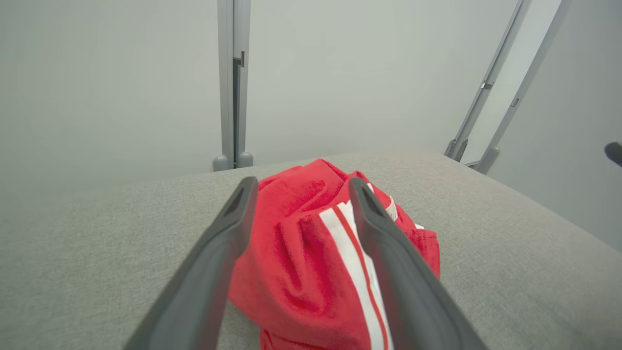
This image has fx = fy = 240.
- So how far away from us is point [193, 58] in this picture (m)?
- 0.495 m.
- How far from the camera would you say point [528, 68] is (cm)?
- 89.8 cm.
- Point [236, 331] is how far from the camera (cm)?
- 16.1 cm.
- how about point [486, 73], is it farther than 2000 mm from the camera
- No.
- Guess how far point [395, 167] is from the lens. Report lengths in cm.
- 39.6 cm.
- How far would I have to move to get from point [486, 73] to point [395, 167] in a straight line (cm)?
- 92.8 cm.
